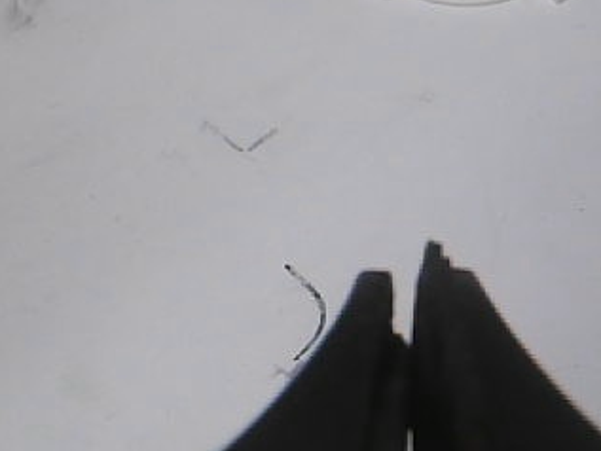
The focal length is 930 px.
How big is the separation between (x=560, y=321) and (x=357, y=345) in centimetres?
28.3

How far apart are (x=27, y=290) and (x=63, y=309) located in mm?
19

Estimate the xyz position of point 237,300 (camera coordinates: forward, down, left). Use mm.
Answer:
(392, 30, 25)

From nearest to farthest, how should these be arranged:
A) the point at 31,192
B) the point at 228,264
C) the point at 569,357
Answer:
the point at 569,357 < the point at 228,264 < the point at 31,192

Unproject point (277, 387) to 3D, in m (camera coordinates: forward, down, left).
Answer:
(0.371, 0.062, 0.008)

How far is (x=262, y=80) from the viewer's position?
0.45 m

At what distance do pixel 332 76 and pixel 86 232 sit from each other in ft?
0.43

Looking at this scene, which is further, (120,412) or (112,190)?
(112,190)

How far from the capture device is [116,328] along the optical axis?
39.2 cm

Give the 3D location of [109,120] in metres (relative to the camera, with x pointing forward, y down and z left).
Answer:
(0.445, -0.049, 0.088)

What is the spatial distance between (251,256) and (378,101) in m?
0.10

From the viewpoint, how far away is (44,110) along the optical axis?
17.79 inches

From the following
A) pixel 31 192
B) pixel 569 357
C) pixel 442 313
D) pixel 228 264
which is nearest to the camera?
pixel 442 313

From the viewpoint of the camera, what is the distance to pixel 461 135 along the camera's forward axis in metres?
0.42

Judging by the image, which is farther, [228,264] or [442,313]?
[228,264]

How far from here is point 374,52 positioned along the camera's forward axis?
1.469 feet

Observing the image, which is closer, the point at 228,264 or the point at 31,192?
the point at 228,264

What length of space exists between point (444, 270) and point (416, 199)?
285mm

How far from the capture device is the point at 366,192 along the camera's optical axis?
1.343 feet

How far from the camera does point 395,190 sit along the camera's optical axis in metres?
0.41

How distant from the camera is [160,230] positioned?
0.41 m

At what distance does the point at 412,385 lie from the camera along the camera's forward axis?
114 mm

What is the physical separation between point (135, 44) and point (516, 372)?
401 mm
